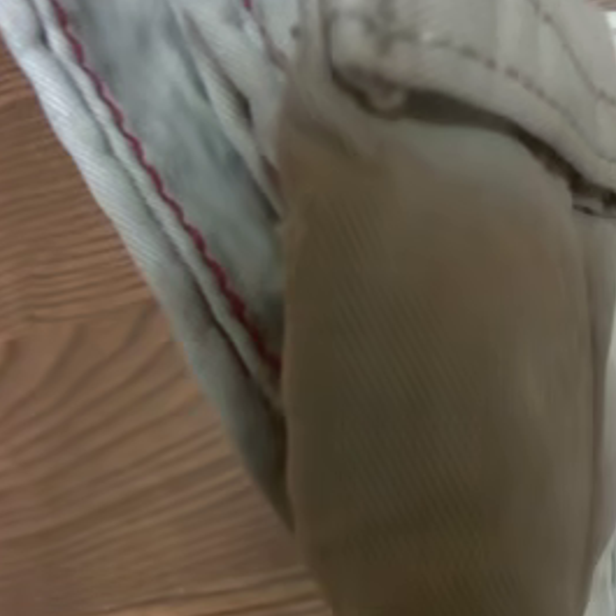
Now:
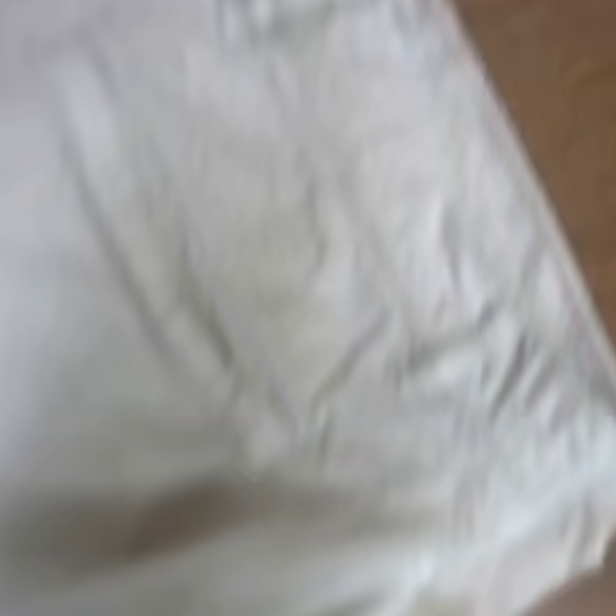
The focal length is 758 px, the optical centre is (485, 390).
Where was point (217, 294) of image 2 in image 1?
out of view
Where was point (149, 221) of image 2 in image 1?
out of view
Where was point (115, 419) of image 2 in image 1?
out of view
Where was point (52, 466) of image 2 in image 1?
out of view
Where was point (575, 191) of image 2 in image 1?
out of view
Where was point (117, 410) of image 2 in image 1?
out of view
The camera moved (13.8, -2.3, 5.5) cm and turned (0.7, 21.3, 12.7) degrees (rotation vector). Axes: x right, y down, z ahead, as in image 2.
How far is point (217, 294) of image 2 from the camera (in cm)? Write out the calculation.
In image 1: out of view, so can't triangulate
Depth by eye ≈ 28.2 cm
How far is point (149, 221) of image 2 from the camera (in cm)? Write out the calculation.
In image 1: out of view, so can't triangulate
Depth by eye ≈ 27.2 cm
